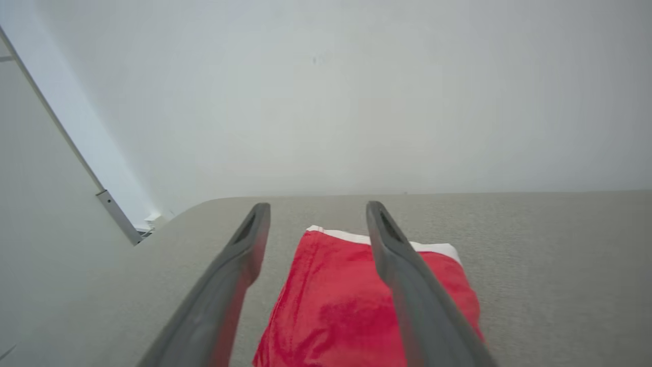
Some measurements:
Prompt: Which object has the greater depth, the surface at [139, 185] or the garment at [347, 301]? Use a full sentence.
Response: Given the surface at [139, 185] and the garment at [347, 301], the farther one from the lens is the surface at [139, 185].

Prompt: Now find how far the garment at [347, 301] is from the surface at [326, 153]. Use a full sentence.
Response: The real-world distance between the surface at [326, 153] and the garment at [347, 301] is approximately 48.3 centimeters.

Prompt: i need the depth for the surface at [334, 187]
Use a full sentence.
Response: The surface at [334, 187] sits 67.0 centimeters from the camera.

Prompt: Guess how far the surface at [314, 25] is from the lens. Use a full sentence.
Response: The surface at [314, 25] sits 49.8 centimeters from the camera.

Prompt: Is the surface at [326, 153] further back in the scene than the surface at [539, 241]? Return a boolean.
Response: true

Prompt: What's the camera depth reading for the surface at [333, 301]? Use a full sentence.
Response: The photo places the surface at [333, 301] at a depth of 19.4 centimeters.

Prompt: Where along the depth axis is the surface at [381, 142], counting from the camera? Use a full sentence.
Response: Looking through the camera, the surface at [381, 142] is about 56.4 centimeters away.

